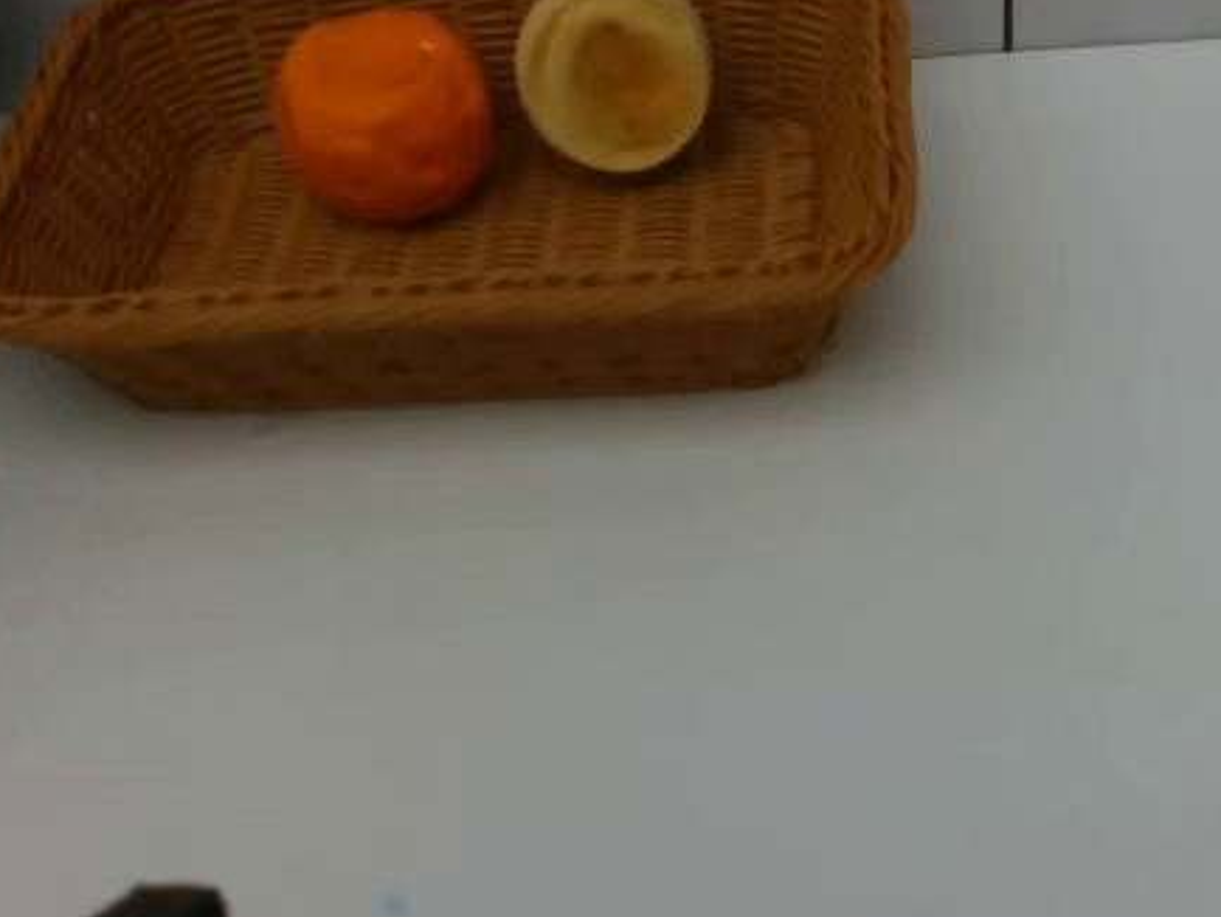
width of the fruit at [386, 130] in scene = 69 millimetres
